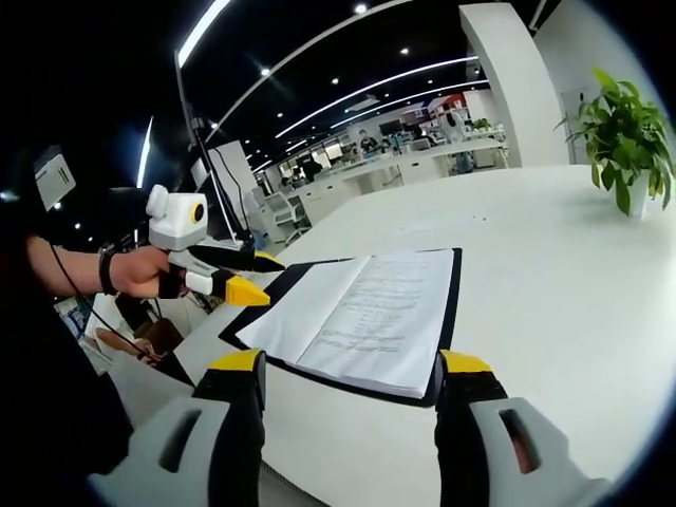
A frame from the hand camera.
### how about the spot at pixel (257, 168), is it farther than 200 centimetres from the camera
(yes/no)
Yes.

